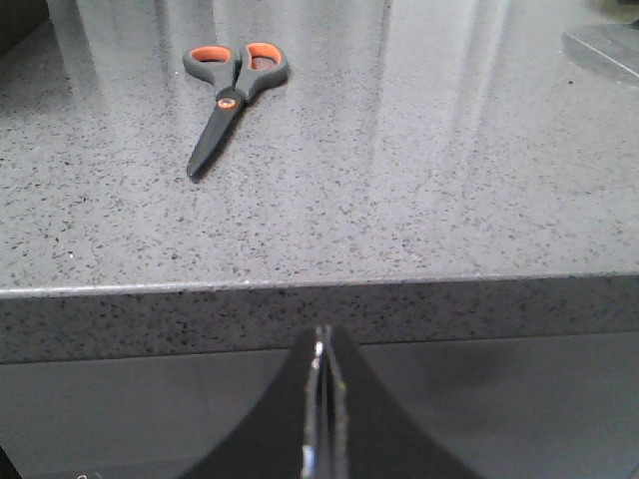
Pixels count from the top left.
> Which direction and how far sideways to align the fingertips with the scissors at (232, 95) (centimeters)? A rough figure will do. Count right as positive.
-6
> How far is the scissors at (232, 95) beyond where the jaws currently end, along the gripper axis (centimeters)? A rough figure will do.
23
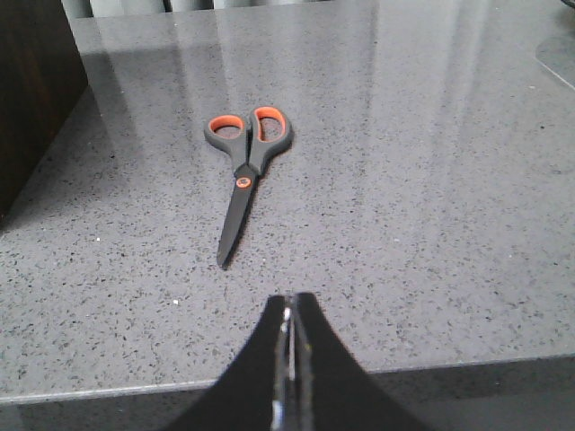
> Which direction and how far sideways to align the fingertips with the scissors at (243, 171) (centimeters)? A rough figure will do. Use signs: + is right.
-4
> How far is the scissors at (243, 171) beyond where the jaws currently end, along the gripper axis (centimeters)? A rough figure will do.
24
